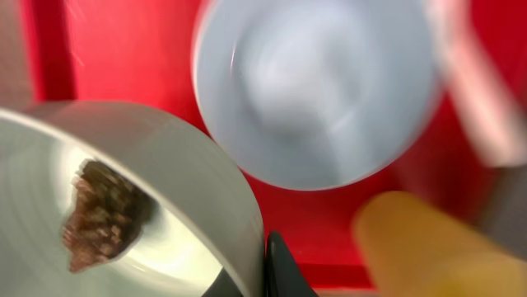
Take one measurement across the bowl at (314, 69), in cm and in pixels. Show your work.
Physical size ≈ 15.5 cm
Edges: (197, 95), (431, 95)
Size in the image = 431 − 197 = 234 px
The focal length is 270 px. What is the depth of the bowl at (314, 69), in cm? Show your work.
Depth = focal length × physical size ÷ size in the image = 270 × 15.5 ÷ 234 = 17.9 cm
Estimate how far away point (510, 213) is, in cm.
21.3
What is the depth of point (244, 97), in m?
0.169
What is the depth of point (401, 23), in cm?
16.0
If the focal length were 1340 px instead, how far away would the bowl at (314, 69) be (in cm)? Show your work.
Depth = focal length × physical size ÷ size in the image = 1340 × 15.5 ÷ 234 = 88.8 cm
